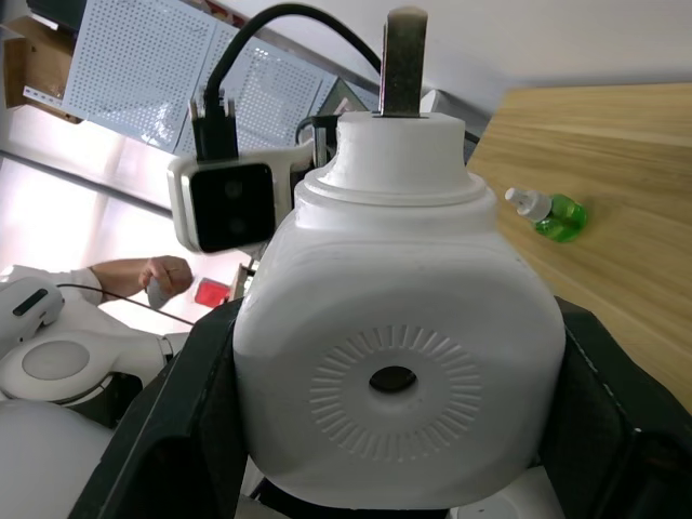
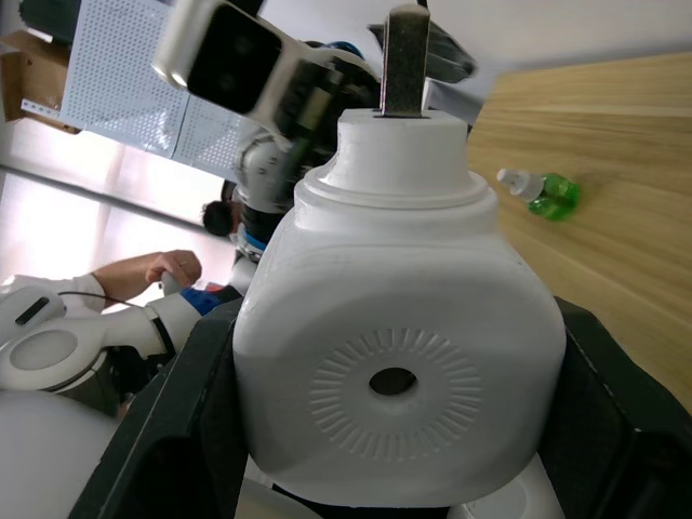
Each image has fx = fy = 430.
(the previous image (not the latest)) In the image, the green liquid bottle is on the right.
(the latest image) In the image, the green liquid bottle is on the right.
